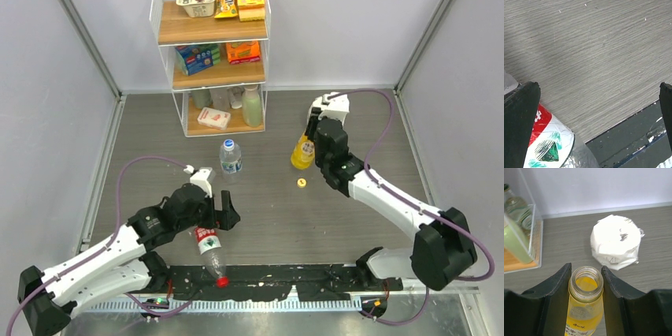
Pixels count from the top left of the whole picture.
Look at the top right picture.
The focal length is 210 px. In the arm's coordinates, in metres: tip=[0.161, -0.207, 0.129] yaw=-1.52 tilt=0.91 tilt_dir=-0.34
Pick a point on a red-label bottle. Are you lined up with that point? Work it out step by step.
Red-label bottle: pixel (548, 152)
Where the gripper would land if it went straight down: (558, 71)
Gap right in the picture ≈ -0.025 m
Gap up in the picture ≈ -0.070 m
Picture right, in the arm's axes = (cos(yaw), sin(yaw)) = (cos(-1.52), sin(-1.52)) = (0.051, -0.999)
Picture up, in the arm's axes = (-sin(yaw), cos(yaw)) = (0.999, 0.051)
Move = gap right × picture right + gap up × picture up = -0.025 × (0.051, -0.999) + (-0.070) × (0.999, 0.051) = (-0.071, 0.021) m
Target = tip + move = (0.161, -0.207) + (-0.071, 0.021) = (0.090, -0.186) m
Length of the move = √((-0.071)² + 0.021²) = 0.074 m
Lined up (within 0.02 m)? 0.074 ≥ 0.02, so no
